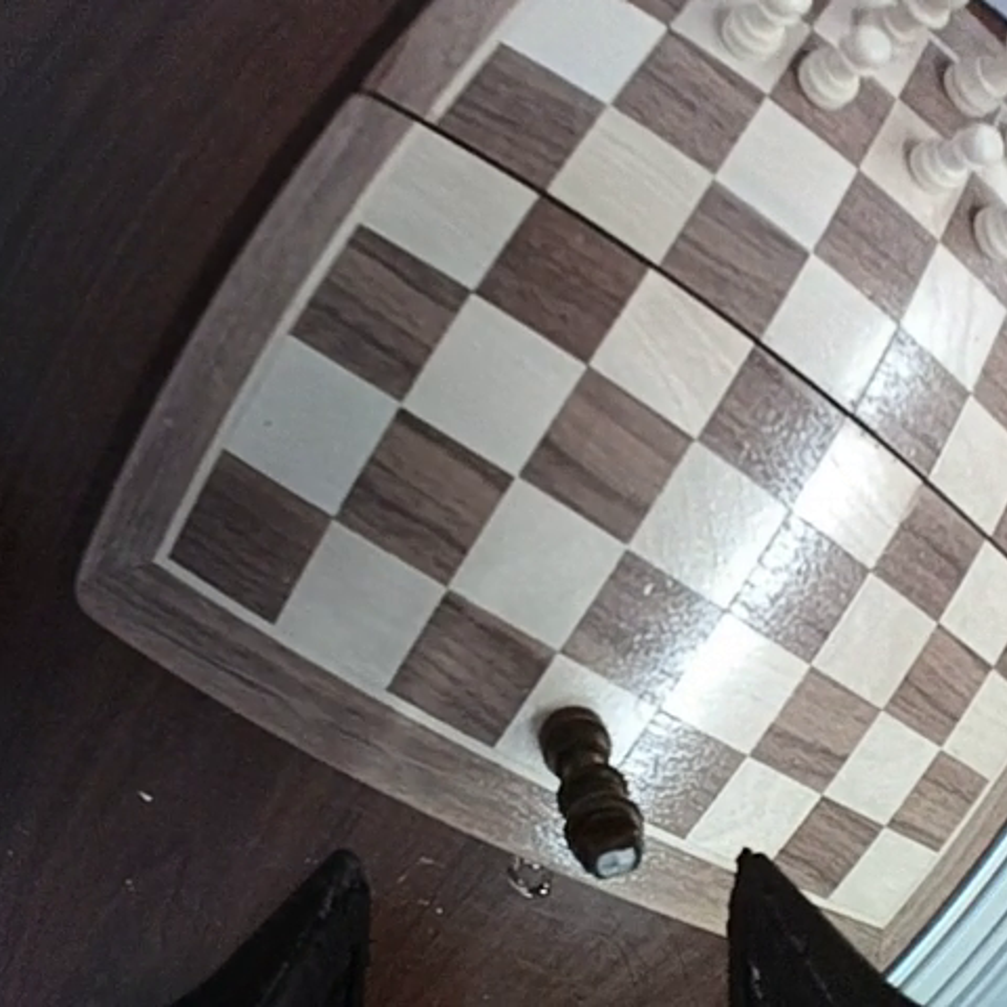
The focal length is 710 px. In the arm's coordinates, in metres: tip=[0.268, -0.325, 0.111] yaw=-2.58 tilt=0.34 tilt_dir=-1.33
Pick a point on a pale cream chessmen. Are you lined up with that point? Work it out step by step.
Pale cream chessmen: pixel (978, 82)
Where the gripper would land: (516, 711)
Gap right in the picture: about 0.126 m
Gap up in the picture: about 0.171 m
Picture right, in the arm's axes = (cos(yaw), sin(yaw)) = (cos(-2.58), sin(-2.58)) = (-0.846, -0.533)
Picture up, in the arm's axes = (-sin(yaw), cos(yaw)) = (0.533, -0.846)
Move = gap right * picture right + gap up * picture up = 0.126 * (-0.846, -0.533) + 0.171 * (0.533, -0.846) = (-0.015, -0.212) m
New position = tip + move = (0.268, -0.325) + (-0.015, -0.212) = (0.253, -0.537) m
Length of the move = sqrt((-0.015)^2 + (-0.212)^2) = 0.213 m
Lined up (within 0.02 m)? 0.213 >= 0.02, so no
